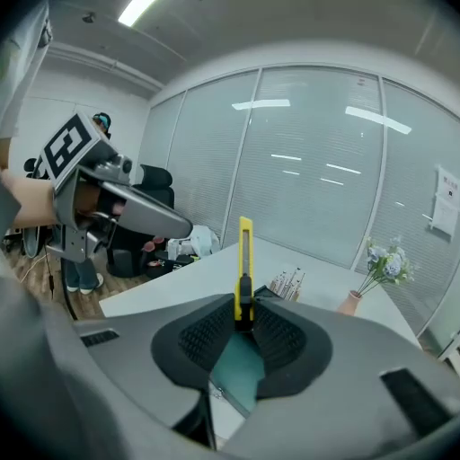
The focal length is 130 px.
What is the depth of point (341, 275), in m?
0.709
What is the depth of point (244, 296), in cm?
11.5
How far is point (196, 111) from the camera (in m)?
1.292
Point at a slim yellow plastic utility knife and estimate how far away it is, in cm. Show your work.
Location: (243, 289)
Opposite edges: (244, 217), (244, 330)
Size in pixels = 330 - 217 = 113 px
Actual size ≈ 10.9 cm
Distance = focal length × actual size / size in pixels = 130 × 10.9 / 113 = 12.5 cm
